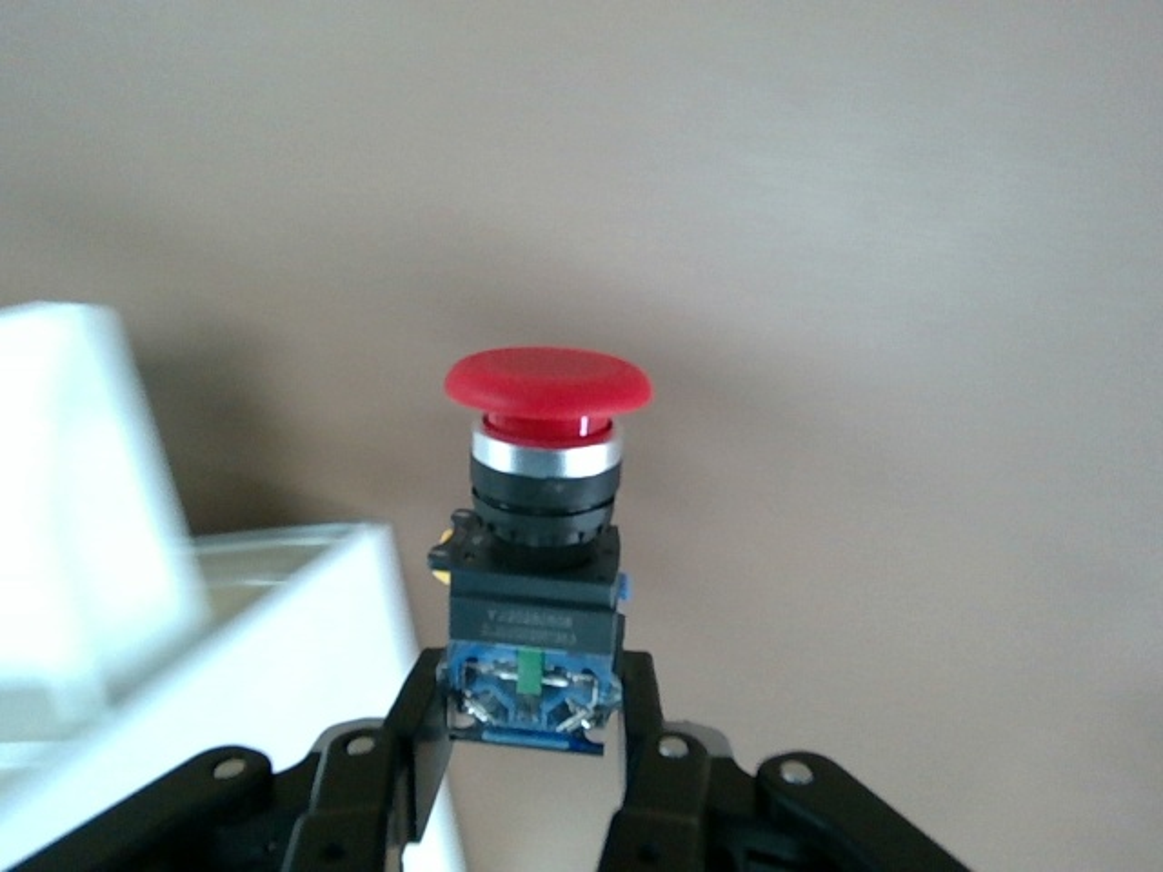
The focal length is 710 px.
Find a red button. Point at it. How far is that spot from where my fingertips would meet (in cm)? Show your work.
Where the fingertips would meet: at (539, 694), depth ≈ 16.4 cm
Red button: at (544, 382), depth ≈ 12.7 cm
Forward = object depth - fingertip depth = 12.7 - 16.4 = -3.7 cm
Right of the fingertips ≈ 0.3 cm
Down from the fingertips ≈ -7.0 cm
Distance = √(forward² + right² + down²) = √((-3.7)² + 0.3² + (-7.0)²) = 7.9 cm
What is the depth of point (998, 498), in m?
0.37
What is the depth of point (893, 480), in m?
0.38
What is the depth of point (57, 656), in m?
0.29
